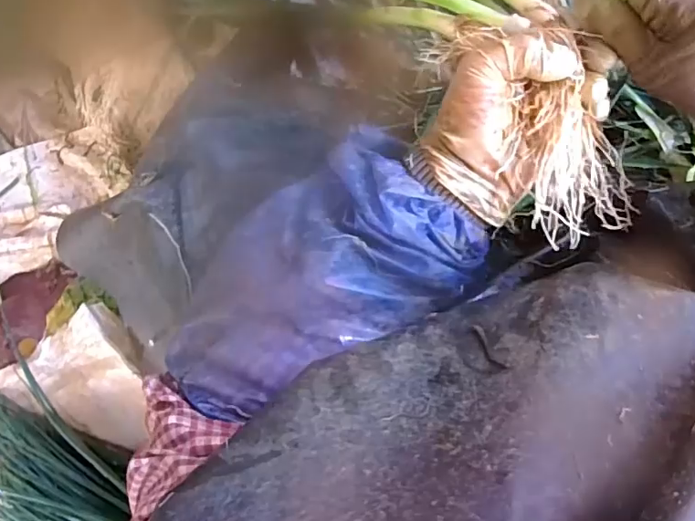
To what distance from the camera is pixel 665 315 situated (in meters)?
0.243

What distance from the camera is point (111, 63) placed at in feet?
2.302

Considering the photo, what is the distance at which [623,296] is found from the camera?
25.0 cm

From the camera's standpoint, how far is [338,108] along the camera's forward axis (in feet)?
1.811

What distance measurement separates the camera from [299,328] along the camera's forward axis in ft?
0.986

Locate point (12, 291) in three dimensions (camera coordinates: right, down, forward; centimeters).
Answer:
(-61.7, 6.7, 88.4)

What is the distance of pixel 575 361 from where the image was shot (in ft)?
0.740

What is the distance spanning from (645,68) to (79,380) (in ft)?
2.777

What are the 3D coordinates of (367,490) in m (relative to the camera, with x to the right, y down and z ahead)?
(0.004, 0.090, 0.208)

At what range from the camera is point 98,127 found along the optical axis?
752 mm

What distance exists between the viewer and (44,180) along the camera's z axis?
2.772 ft

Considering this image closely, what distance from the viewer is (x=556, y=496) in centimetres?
18.5

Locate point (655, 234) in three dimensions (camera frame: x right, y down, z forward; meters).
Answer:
(0.247, -0.019, 0.405)
